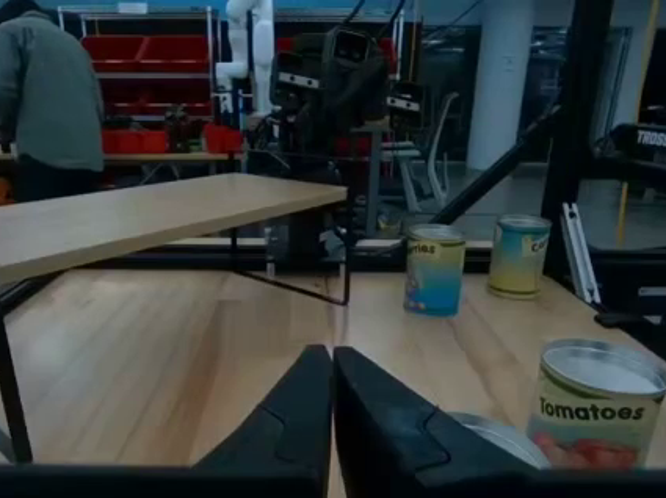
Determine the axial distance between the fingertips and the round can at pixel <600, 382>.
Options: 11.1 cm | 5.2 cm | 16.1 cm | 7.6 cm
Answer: 16.1 cm
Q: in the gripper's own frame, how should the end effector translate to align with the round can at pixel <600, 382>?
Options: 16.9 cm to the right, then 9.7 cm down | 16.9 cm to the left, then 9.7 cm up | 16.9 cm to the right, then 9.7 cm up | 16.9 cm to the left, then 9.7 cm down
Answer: 16.9 cm to the right, then 9.7 cm down
